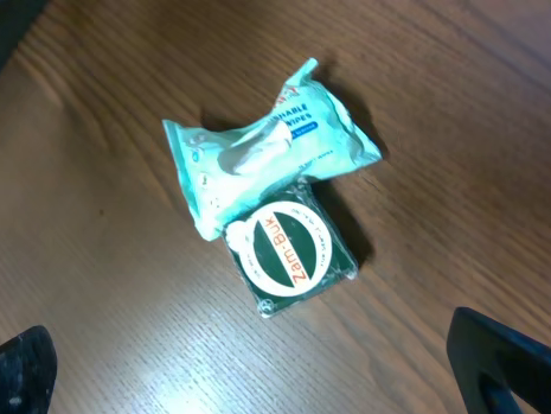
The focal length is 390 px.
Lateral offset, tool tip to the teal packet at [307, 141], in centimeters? 3.6 centimeters right
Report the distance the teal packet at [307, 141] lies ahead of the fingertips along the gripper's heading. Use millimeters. 143 millimeters
